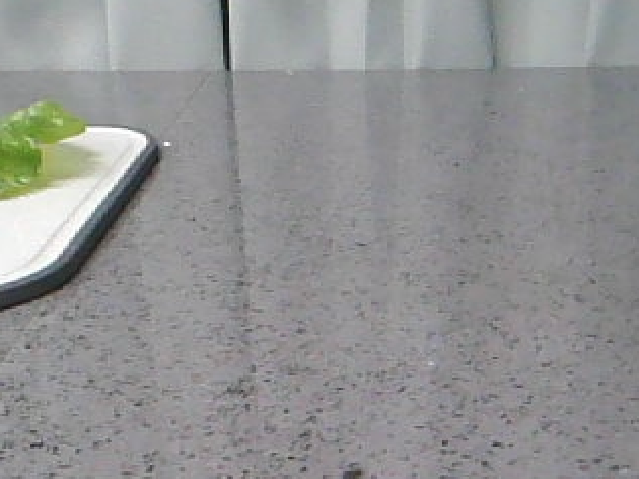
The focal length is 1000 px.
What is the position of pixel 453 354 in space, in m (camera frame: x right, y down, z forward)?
(0.046, 0.039, 0.340)

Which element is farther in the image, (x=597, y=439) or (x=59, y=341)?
(x=59, y=341)

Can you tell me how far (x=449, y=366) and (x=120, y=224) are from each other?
198mm

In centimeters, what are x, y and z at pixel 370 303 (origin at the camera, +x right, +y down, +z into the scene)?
(1.9, 2.4, 38.0)

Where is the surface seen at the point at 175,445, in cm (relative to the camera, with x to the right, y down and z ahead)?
(-4.3, 6.1, 29.2)

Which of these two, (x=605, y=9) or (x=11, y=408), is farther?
(x=605, y=9)

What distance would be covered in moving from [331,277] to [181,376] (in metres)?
0.10

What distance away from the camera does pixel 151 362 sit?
340 millimetres

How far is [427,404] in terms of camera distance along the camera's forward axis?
1.016ft

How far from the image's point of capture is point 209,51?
774mm

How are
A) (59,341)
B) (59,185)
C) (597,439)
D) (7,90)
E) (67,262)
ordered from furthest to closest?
(7,90) → (59,185) → (67,262) → (59,341) → (597,439)

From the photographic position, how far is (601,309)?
0.37m

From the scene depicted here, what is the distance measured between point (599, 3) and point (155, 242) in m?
0.43

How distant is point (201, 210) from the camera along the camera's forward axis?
483mm

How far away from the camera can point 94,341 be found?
35.4 centimetres

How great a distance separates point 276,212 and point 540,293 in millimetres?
146

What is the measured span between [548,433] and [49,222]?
0.26 meters

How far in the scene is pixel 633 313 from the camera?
1.208 ft

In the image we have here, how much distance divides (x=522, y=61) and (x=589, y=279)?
38.9 centimetres

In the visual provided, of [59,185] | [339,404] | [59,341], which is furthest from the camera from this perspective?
[59,185]

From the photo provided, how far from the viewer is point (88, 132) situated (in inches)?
23.03

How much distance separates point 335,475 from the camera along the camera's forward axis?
10.86 inches
